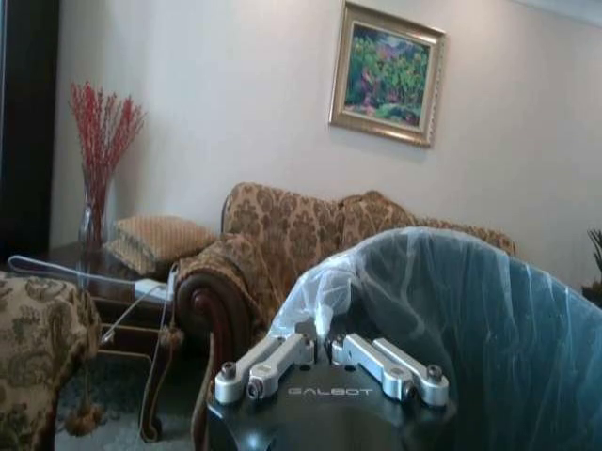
need distance the spot at 125,392 to the spot at 240,340
(in m) -> roughly 0.80 meters
Which is nearer to the camera, would you say: the spot at 336,134 or the spot at 240,340? -> the spot at 240,340
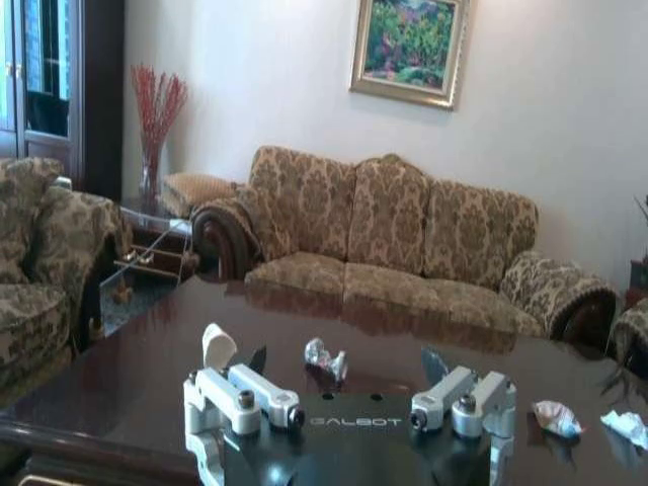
need distance the spot at 88,310 to the spot at 79,182
(in m) -> roughly 1.38 meters
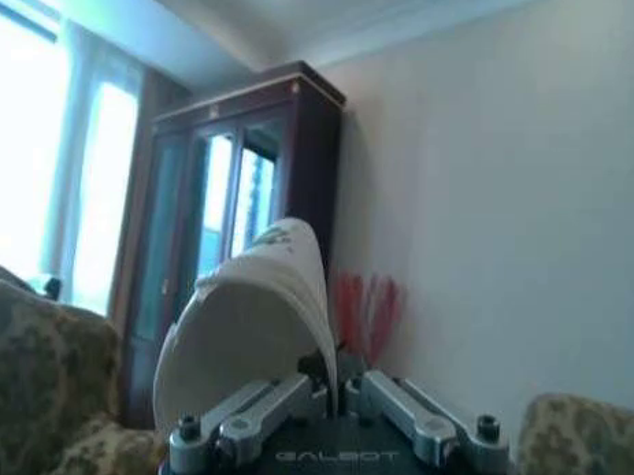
need distance the spot at 8,36 to the spot at 533,441
(in m) -> roughly 3.51 meters
